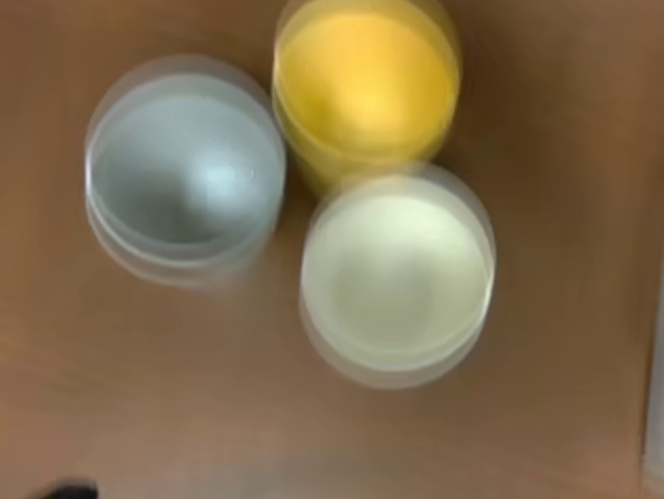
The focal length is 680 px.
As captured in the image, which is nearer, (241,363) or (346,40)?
(346,40)

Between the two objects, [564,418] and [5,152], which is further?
[5,152]

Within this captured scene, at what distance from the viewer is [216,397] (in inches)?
13.35

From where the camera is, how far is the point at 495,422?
1.105 ft

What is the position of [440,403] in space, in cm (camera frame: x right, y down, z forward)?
(5.6, 7.8, 33.9)

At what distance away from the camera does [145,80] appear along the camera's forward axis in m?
0.370

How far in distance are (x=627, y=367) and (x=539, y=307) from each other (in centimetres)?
5.7

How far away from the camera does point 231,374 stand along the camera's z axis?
341 millimetres

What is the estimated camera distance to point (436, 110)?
285mm

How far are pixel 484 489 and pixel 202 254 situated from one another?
181 millimetres

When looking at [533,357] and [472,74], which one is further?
[472,74]

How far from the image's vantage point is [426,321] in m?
0.285

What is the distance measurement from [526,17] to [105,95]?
0.761ft

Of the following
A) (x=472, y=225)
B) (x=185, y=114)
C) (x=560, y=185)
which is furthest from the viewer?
(x=560, y=185)

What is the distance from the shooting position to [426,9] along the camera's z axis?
380 mm

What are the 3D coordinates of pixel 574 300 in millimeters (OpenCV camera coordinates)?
(129, 27, 349)

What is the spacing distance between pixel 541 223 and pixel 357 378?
0.128 m

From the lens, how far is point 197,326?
1.134 feet

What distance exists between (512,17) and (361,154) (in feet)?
0.514

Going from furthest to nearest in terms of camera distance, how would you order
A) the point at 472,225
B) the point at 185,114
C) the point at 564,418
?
1. the point at 564,418
2. the point at 185,114
3. the point at 472,225

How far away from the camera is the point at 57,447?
33.4 cm

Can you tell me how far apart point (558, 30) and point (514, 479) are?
248 millimetres

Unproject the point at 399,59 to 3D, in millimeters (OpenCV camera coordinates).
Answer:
(29, -80, 288)
